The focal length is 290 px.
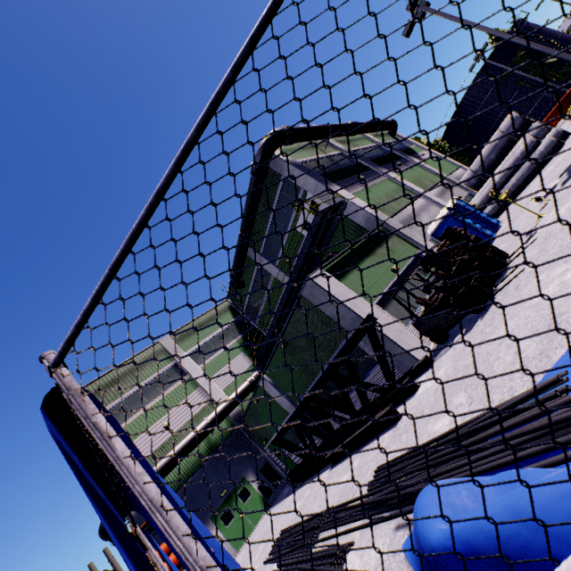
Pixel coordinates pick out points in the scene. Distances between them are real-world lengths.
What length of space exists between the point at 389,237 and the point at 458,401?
37.6 ft

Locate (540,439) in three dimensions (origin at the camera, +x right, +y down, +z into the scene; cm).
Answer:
(269, 162, 301)

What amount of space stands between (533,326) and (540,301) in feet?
2.70

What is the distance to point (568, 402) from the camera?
10.1ft

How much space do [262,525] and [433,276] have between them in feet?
54.1

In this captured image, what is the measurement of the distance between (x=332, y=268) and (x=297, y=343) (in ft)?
13.1

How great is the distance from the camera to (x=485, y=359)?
19.4ft

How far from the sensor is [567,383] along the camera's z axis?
342 centimetres

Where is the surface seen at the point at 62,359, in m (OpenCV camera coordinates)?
(-0.95, 0.31, 1.22)

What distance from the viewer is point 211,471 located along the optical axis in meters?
19.4

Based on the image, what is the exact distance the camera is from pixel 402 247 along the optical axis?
15.4 meters

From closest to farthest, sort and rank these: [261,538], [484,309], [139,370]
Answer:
1. [484,309]
2. [261,538]
3. [139,370]

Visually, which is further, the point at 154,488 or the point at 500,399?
the point at 500,399

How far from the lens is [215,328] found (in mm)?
27484

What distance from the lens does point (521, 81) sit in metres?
40.1

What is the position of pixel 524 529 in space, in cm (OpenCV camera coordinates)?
(174, 177, 208)

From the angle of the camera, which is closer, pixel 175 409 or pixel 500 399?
pixel 500 399

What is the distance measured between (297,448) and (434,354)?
9799mm

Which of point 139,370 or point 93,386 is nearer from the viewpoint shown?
point 93,386

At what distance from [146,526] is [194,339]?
596 inches

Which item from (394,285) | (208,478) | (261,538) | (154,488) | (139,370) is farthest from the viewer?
(139,370)

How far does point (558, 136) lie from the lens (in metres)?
16.7

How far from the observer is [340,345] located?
11.8 m
